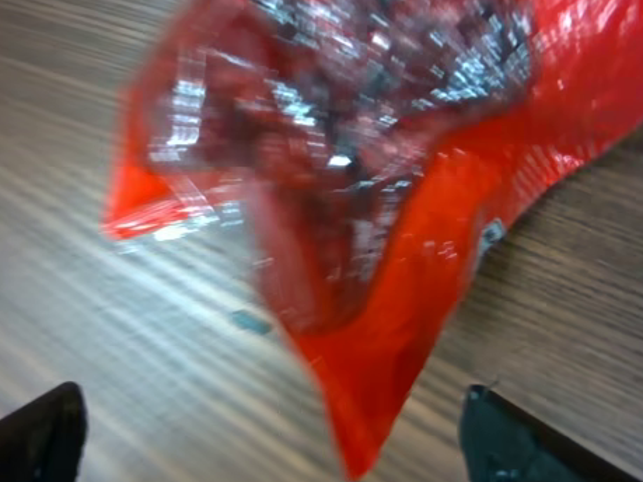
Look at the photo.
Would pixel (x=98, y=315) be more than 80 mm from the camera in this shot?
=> yes
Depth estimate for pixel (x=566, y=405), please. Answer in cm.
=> about 12.2 cm
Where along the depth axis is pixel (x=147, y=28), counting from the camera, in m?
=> about 0.132 m
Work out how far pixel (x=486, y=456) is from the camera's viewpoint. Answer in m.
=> about 0.087 m
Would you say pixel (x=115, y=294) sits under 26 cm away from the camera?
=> yes
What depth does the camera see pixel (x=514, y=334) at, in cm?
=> about 12.2 cm
